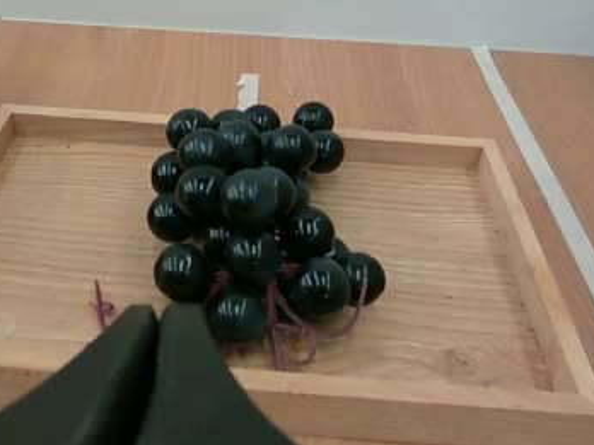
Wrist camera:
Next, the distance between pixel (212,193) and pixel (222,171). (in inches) 0.7 inches
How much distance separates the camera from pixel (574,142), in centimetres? 40.2 centimetres
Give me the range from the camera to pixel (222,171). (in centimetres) 26.0 centimetres
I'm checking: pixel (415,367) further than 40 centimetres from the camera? Nope
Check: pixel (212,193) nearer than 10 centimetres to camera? Nope
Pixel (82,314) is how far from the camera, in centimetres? 26.1 centimetres
